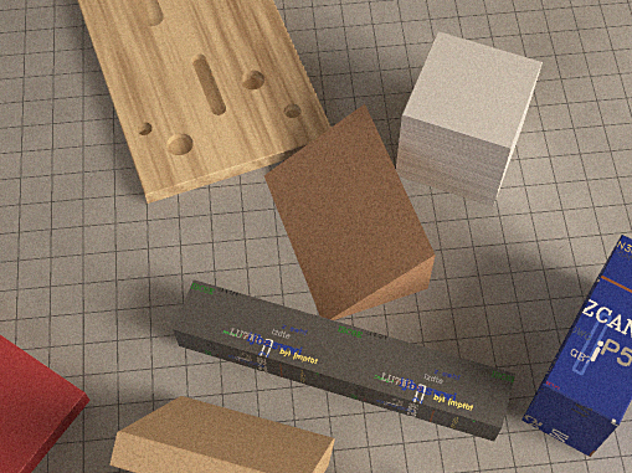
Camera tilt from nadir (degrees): 29
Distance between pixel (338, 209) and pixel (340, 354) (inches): 3
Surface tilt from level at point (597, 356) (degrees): 0
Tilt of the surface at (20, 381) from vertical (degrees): 90
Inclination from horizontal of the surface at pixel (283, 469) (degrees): 60
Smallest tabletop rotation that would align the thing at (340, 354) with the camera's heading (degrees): 71
